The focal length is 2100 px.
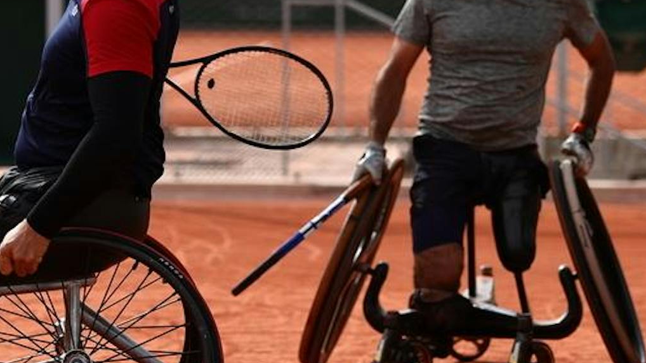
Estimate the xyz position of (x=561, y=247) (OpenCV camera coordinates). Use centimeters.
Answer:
(135, 37, 1190)

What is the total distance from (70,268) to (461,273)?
2459mm

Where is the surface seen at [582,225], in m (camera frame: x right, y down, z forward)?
(0.99, 0.17, 8.02)

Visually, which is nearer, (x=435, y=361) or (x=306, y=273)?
(x=435, y=361)

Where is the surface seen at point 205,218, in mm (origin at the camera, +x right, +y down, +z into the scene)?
(-722, 230, 12895)

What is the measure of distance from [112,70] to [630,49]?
8678mm

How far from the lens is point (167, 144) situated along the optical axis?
604 inches

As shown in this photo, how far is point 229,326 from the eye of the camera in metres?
9.37

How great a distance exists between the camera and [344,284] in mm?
8094

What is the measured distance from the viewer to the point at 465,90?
8.16 metres

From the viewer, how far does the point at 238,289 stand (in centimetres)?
669

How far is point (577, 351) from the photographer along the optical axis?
892 centimetres

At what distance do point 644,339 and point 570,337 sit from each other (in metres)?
0.35

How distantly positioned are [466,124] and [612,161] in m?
6.68

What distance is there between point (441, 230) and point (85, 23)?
2.61 m

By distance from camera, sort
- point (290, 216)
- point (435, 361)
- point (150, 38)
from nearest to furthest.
point (150, 38) → point (435, 361) → point (290, 216)

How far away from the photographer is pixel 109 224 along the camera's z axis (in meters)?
5.96

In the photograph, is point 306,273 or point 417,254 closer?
point 417,254

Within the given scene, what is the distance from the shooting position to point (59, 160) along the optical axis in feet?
19.7

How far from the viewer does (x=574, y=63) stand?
2017cm

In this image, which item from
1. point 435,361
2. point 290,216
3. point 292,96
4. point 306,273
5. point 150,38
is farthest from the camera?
point 290,216

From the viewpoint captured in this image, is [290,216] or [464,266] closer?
[464,266]

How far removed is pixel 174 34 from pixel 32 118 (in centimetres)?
48
